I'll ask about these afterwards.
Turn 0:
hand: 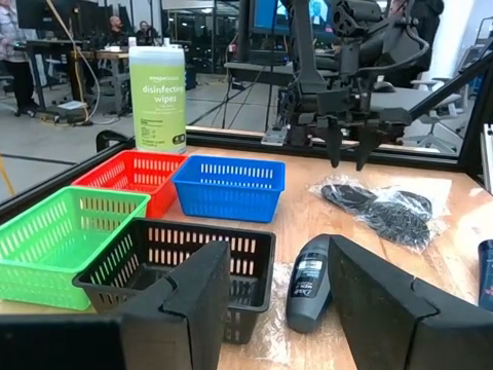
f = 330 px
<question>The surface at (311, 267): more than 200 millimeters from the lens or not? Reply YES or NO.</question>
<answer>YES</answer>
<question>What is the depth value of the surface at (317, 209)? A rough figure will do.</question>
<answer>about 520 millimeters</answer>
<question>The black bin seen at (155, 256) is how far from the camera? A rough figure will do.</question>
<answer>about 368 millimeters</answer>
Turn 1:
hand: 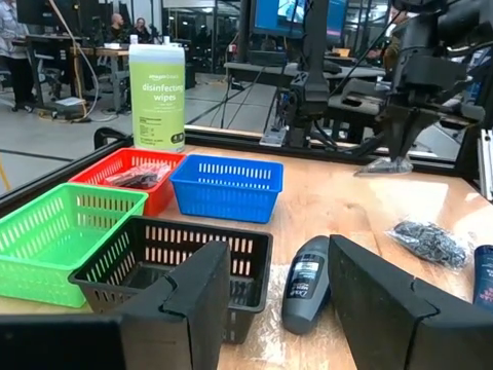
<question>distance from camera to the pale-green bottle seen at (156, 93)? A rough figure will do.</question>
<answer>about 652 millimeters</answer>
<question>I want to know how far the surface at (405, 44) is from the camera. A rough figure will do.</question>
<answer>about 441 millimeters</answer>
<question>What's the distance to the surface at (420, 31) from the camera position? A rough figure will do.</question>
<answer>about 436 millimeters</answer>
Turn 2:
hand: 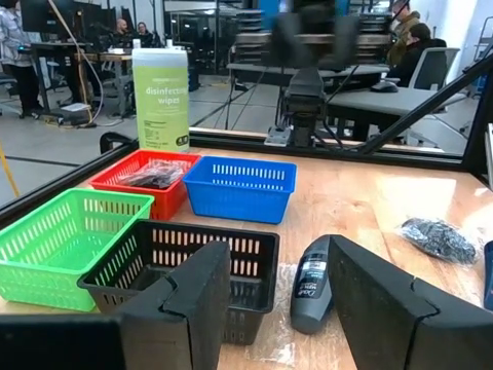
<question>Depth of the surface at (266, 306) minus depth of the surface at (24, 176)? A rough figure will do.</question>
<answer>about -2424 millimeters</answer>
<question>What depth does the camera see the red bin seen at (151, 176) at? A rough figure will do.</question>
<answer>about 482 millimeters</answer>
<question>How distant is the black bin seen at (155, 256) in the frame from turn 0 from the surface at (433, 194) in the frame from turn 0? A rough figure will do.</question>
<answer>about 497 millimeters</answer>
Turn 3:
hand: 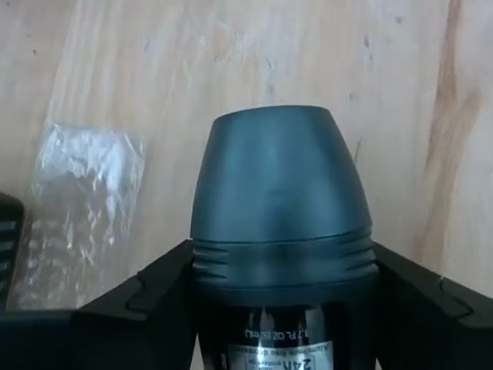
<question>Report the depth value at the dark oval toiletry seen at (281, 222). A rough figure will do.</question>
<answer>about 75 millimeters</answer>
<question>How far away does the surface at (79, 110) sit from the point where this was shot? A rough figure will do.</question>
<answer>about 128 millimeters</answer>
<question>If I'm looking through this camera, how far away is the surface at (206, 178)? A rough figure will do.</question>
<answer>about 86 millimeters</answer>
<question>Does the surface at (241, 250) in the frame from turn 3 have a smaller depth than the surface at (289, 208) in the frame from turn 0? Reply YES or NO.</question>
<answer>YES</answer>
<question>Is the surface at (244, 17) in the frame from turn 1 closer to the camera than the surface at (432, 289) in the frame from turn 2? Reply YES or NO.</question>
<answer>NO</answer>
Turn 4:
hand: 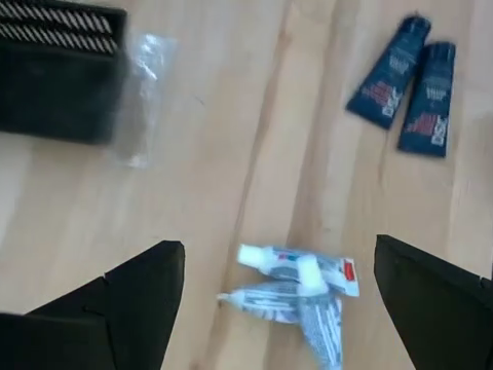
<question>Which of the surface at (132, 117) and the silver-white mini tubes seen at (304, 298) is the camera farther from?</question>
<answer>the surface at (132, 117)</answer>
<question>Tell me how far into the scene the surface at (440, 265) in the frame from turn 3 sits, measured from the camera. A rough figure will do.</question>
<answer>about 106 millimeters</answer>
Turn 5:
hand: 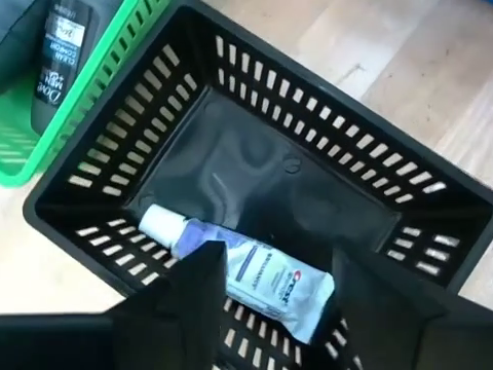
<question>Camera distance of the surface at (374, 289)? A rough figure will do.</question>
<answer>about 76 millimeters</answer>
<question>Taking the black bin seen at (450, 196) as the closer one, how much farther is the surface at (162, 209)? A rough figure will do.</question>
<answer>about 28 millimeters</answer>
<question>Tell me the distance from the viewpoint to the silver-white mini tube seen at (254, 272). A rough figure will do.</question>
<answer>about 161 millimeters</answer>
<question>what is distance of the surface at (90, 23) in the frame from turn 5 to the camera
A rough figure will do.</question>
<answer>about 152 millimeters</answer>
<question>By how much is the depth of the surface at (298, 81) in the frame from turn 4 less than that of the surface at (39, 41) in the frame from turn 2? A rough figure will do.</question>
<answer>3243 millimeters</answer>
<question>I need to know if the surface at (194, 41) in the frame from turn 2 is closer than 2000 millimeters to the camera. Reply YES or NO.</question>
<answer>NO</answer>
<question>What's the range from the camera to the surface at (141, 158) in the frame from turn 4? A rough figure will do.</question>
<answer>about 295 millimeters</answer>
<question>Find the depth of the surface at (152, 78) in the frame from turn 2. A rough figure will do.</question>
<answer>about 641 millimeters</answer>
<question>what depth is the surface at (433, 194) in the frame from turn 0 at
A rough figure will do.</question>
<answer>about 593 millimeters</answer>
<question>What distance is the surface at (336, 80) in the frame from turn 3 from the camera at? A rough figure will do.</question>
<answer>about 117 millimeters</answer>
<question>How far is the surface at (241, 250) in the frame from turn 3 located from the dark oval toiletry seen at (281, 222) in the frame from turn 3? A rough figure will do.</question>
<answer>about 11 millimeters</answer>
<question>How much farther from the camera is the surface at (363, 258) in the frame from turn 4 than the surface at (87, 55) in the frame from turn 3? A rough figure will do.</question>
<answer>159 millimeters</answer>
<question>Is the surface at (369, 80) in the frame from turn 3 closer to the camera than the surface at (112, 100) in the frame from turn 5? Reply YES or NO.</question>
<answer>YES</answer>
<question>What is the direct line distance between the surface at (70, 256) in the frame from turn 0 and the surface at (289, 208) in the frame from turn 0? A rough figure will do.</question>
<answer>about 308 millimeters</answer>
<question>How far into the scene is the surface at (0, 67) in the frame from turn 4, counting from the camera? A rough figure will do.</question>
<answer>about 303 millimeters</answer>
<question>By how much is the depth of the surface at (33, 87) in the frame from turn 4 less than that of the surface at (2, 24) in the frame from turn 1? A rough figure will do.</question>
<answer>3162 millimeters</answer>
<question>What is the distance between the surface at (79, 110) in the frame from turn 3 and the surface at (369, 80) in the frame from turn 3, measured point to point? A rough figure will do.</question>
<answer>about 108 millimeters</answer>
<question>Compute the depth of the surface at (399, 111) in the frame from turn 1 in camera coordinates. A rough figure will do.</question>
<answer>about 445 millimeters</answer>
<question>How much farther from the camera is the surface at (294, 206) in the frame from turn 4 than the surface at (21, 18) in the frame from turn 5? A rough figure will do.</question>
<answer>140 millimeters</answer>
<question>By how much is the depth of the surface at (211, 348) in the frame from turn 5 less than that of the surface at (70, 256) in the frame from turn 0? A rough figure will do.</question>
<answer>298 millimeters</answer>
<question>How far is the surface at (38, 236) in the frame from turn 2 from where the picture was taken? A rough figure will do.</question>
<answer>about 361 millimeters</answer>
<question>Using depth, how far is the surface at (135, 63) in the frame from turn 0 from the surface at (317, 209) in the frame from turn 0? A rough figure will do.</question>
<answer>about 440 millimeters</answer>
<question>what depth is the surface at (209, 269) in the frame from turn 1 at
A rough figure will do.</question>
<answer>about 78 millimeters</answer>
